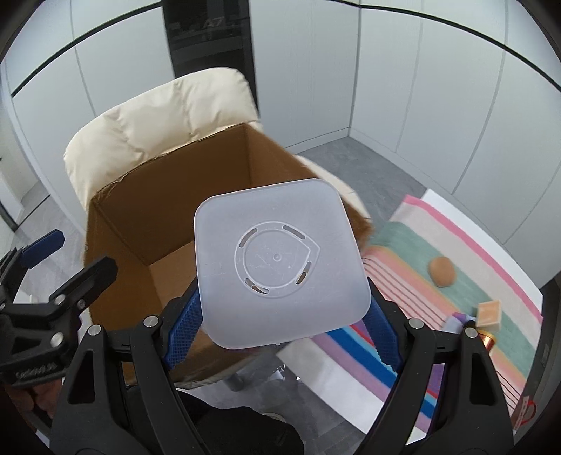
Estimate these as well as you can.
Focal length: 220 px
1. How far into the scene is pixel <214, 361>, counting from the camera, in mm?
215
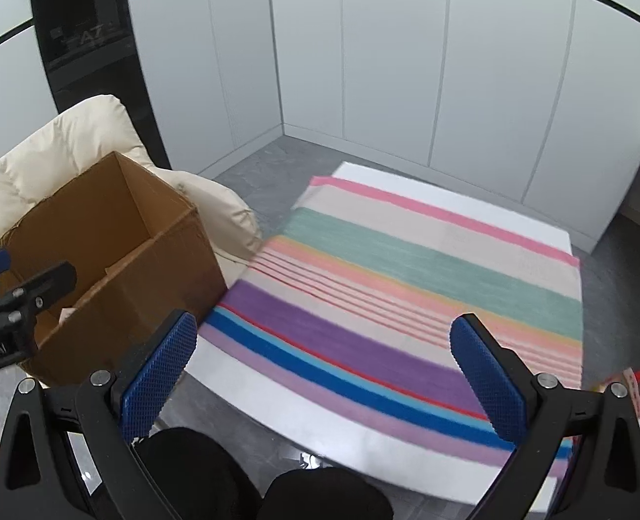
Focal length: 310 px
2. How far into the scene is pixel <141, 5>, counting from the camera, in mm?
667
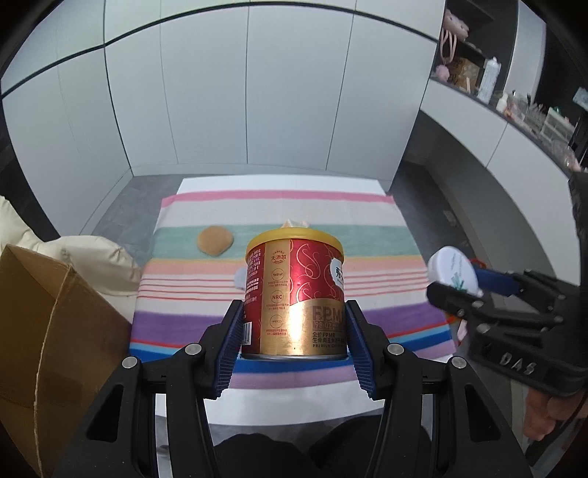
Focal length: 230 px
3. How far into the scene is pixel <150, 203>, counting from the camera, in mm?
1126
